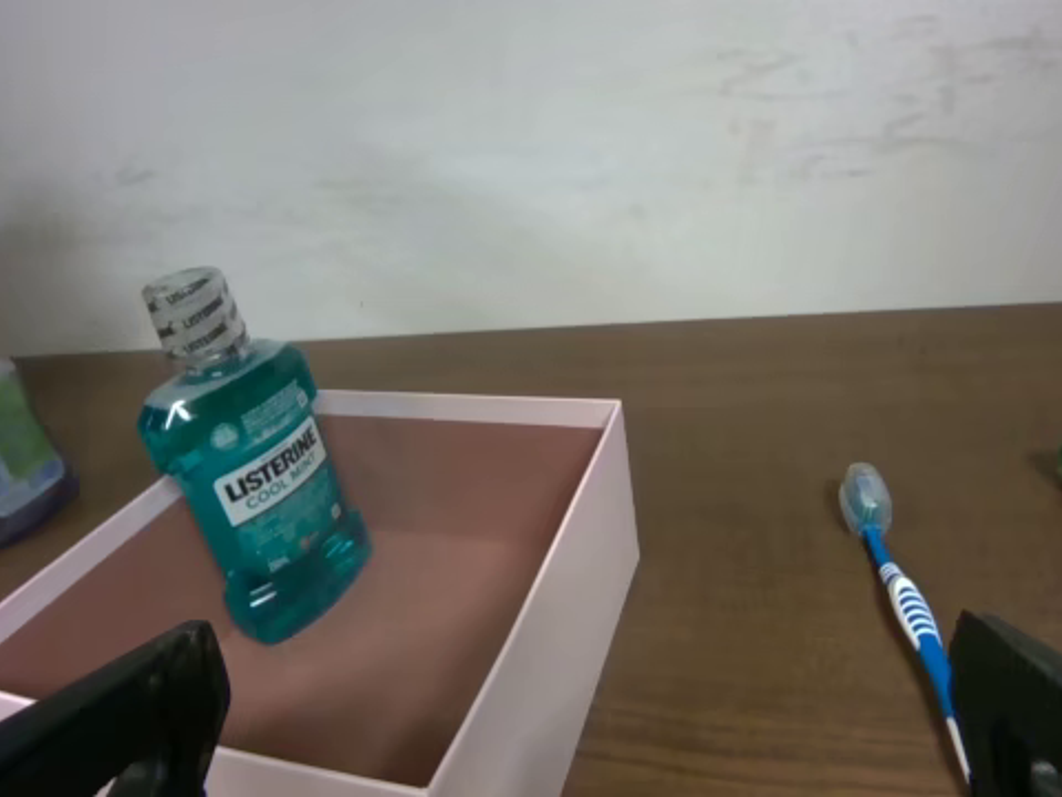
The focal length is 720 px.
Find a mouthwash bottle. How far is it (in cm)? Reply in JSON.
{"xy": [228, 428], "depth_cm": 29.8}
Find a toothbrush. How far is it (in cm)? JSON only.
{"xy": [863, 488], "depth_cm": 35.8}
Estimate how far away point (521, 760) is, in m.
0.222
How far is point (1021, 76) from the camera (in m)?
0.489
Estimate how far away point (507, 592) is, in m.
0.359
